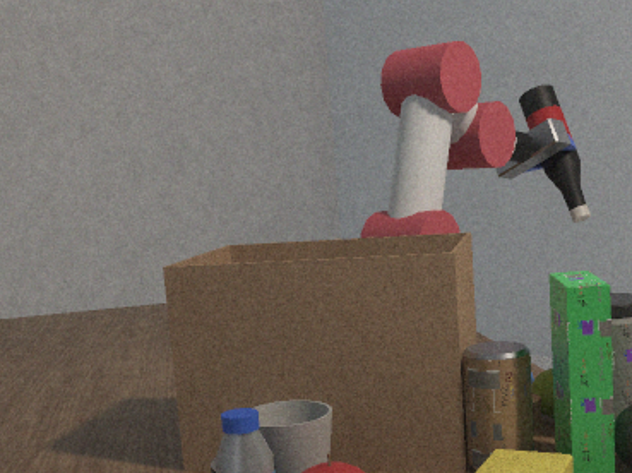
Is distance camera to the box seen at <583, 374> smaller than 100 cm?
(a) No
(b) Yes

b

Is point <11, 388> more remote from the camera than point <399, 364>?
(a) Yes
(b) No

a

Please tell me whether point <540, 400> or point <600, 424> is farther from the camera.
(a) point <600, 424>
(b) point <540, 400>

b

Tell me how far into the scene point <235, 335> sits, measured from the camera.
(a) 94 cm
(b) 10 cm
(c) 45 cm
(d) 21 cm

a

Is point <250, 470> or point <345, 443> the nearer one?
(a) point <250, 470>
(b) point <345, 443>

a

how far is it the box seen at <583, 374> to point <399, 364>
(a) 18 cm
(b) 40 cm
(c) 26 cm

a

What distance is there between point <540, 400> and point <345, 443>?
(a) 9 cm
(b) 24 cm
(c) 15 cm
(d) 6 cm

b

